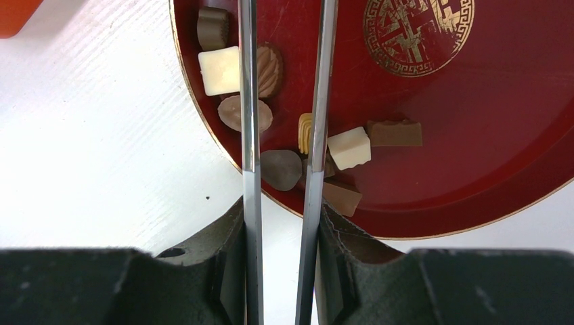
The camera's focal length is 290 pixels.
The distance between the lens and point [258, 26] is 18.9cm.
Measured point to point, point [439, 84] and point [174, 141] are 19.6cm apart.
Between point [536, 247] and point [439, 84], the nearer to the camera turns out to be point [439, 84].
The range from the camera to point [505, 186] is 22.1cm.
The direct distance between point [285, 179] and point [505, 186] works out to 16.8cm.
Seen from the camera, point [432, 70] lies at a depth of 19.7cm.
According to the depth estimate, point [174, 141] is 22.4cm from the camera.
